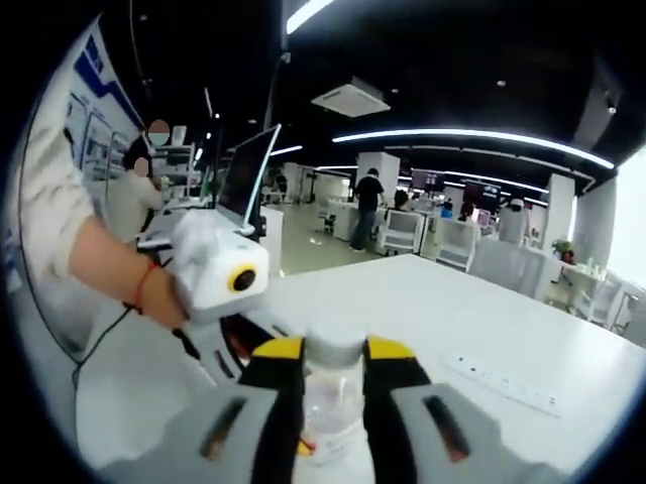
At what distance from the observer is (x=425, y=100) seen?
2.539 metres

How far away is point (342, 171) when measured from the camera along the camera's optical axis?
589.0cm

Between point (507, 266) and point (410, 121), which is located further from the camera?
point (410, 121)

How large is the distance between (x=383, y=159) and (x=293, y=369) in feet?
19.840

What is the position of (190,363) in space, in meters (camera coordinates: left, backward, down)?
(0.210, -0.221, 0.175)

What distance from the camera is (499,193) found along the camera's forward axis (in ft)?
7.578

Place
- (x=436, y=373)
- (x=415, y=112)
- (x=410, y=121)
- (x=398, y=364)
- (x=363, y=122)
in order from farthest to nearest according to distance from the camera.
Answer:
1. (x=363, y=122)
2. (x=410, y=121)
3. (x=415, y=112)
4. (x=436, y=373)
5. (x=398, y=364)

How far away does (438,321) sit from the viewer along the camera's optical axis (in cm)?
42.3

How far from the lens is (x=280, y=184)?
531.5 cm

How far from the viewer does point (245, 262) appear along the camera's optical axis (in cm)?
14.4

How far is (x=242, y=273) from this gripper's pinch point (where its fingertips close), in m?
0.086

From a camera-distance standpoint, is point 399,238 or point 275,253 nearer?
point 275,253

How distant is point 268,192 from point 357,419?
18.547ft

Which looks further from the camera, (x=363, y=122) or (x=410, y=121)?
(x=363, y=122)

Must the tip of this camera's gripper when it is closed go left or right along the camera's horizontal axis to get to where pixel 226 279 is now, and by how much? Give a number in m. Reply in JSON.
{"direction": "left", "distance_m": 0.087}

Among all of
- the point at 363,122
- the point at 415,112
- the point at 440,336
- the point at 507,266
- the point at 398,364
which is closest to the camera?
the point at 398,364

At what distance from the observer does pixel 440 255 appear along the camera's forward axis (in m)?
2.315

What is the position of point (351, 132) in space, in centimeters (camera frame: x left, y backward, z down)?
(-46.9, -467.5, -277.3)

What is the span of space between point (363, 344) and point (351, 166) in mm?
6270

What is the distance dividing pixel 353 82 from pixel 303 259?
2.607m

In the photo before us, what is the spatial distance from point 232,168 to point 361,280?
21.60 inches

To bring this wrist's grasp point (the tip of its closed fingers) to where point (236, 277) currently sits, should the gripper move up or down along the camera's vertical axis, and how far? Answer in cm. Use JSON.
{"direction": "up", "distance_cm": 3.1}

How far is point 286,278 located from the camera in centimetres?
57.2

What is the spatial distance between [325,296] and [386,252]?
2821 millimetres

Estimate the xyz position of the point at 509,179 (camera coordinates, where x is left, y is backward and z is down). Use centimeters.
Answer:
(-472.3, -397.8, -173.9)

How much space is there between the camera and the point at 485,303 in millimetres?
516

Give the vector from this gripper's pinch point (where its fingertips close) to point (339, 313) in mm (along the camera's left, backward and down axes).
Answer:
(-4, -310, 92)
